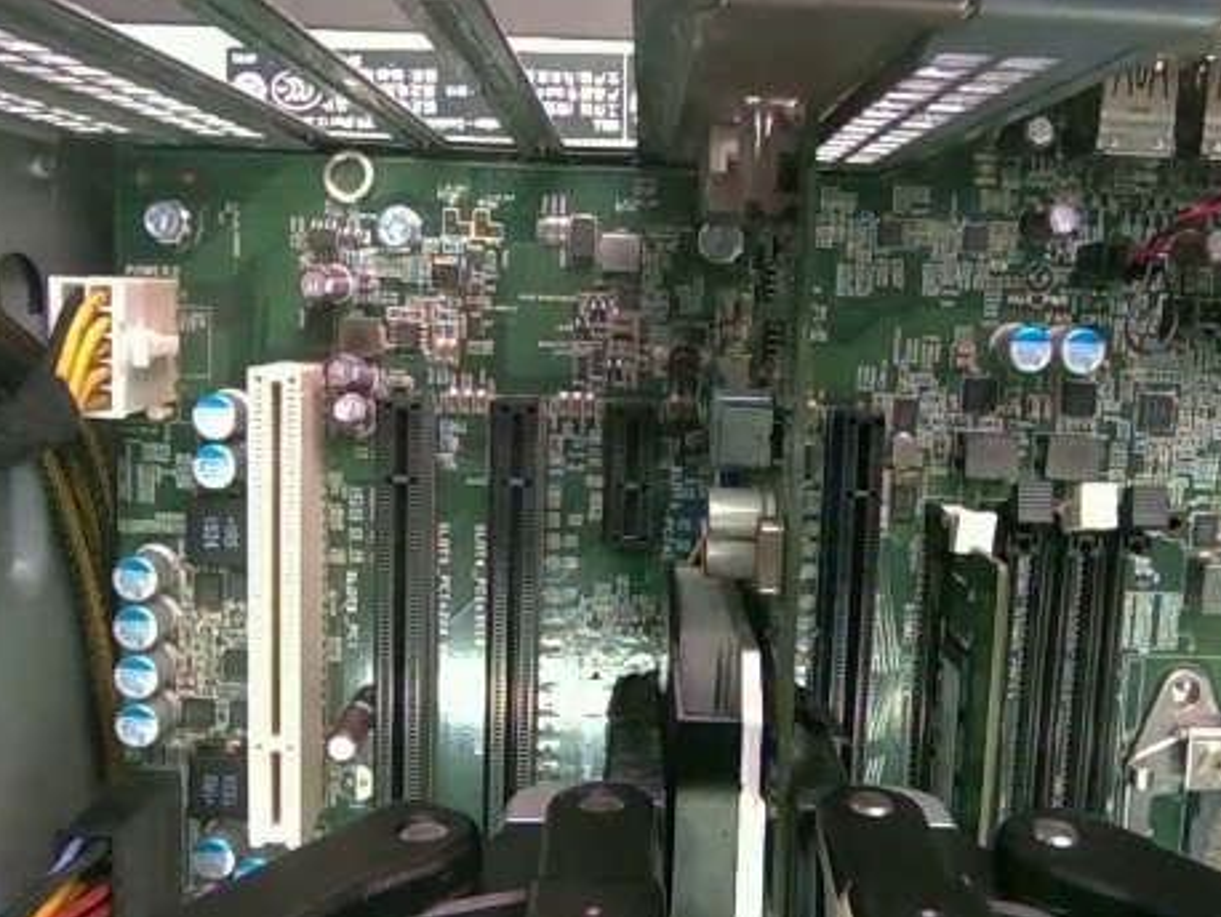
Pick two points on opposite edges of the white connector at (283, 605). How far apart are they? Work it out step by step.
Real span ≈ 1.2 cm
Opposite edges: (249, 605), (321, 605)
Span in pixels = 321 − 249 = 72 px
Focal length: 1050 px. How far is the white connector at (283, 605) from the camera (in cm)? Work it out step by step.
Depth = focal length × real span ÷ span in pixels = 1050 × 1.2 ÷ 72 = 17.5 cm
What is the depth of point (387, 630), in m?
0.195
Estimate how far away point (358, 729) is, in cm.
19.1
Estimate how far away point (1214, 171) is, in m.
0.191
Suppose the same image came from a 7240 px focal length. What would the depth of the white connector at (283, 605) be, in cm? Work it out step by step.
Depth = focal length × real span ÷ span in pixels = 7240 × 1.2 ÷ 72 = 120.7 cm
